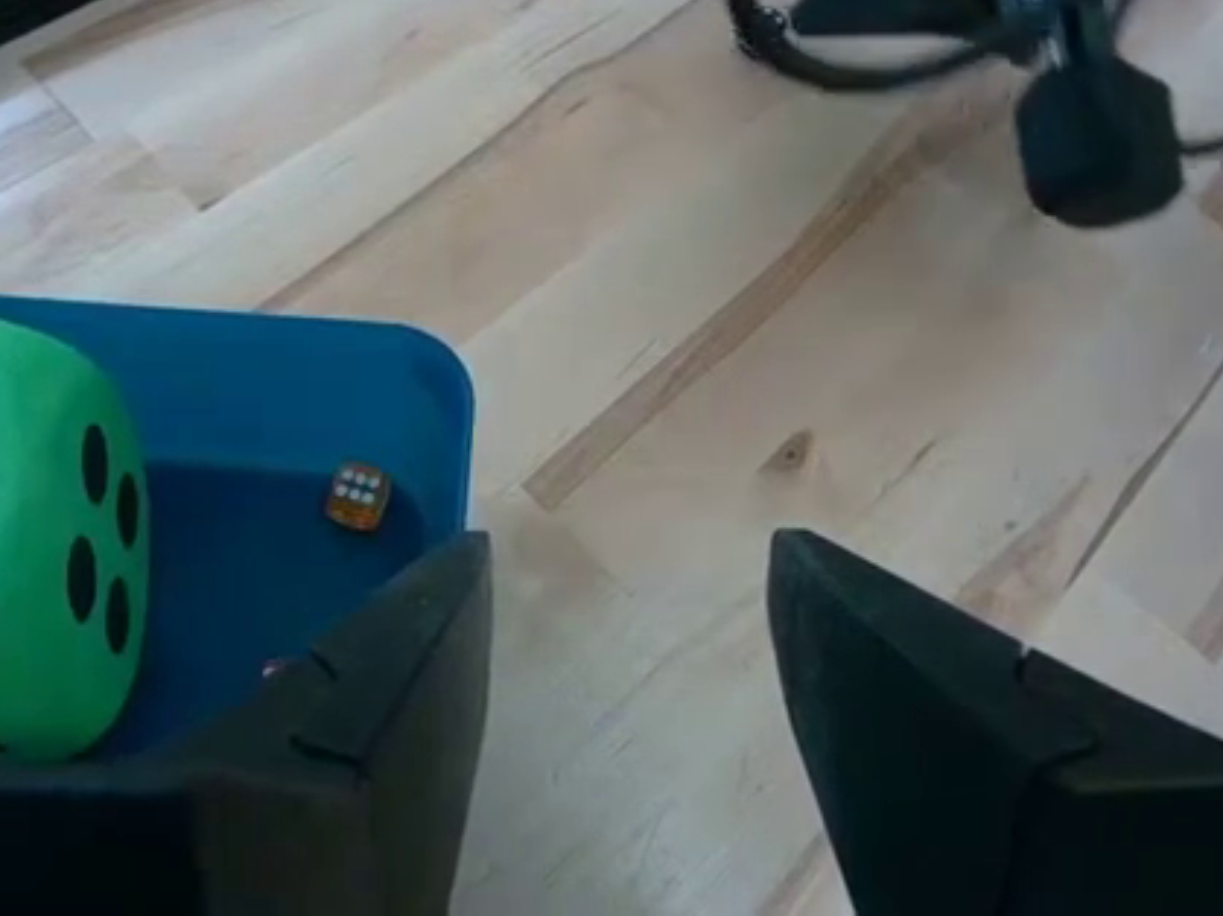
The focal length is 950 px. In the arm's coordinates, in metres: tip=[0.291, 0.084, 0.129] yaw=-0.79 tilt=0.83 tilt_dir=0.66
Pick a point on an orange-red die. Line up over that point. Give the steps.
Orange-red die: pixel (357, 491)
Where the gripper would land: (517, 732)
Offset right in the picture ≈ -0.044 m
Offset up in the picture ≈ 0.058 m
Picture right, in the arm's axes = (cos(yaw), sin(yaw)) = (cos(-0.79), sin(-0.79)) = (0.704, -0.710)
Picture up, in the arm's axes = (-sin(yaw), cos(yaw)) = (0.710, 0.704)
Move = offset right * picture right + offset up * picture up = -0.044 * (0.704, -0.710) + 0.058 * (0.710, 0.704) = (0.010, 0.072) m
New position = tip + move = (0.291, 0.084) + (0.010, 0.072) = (0.301, 0.156) m
Length of the move = sqrt(0.010^2 + 0.072^2) = 0.073 m
Lined up before the move (within 0.02 m)? 0.073 >= 0.02, so no
